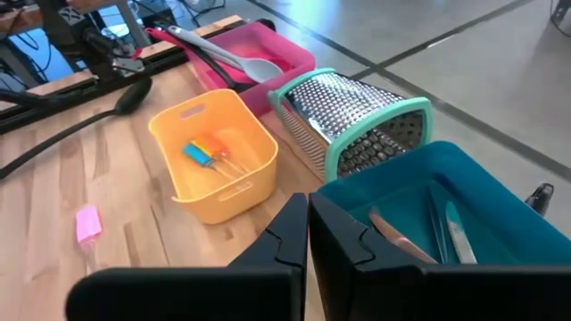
### Work out which of point (199, 20) and point (283, 76) is closer to the camera.
Point (283, 76)

### In this picture, how far from the camera is point (540, 70)? Write numbers in words.
One hundred eighty-six centimetres

### Tell me which of point (502, 158) and point (83, 196) is more distant from the lens.
Point (502, 158)

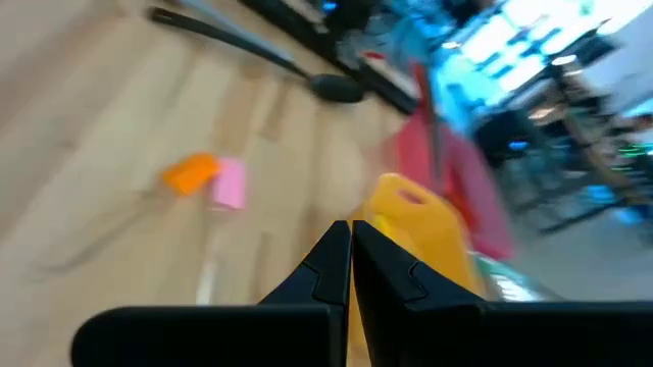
### Work out which of point (221, 222) and point (559, 133) is closer to the camera.
Point (221, 222)

### In this picture, how far from the camera is point (507, 80)? Write numbers in words.
Four hundred thirty-four centimetres

### Tell me which of point (537, 308) and point (604, 146) is more distant from the lens.
Point (604, 146)

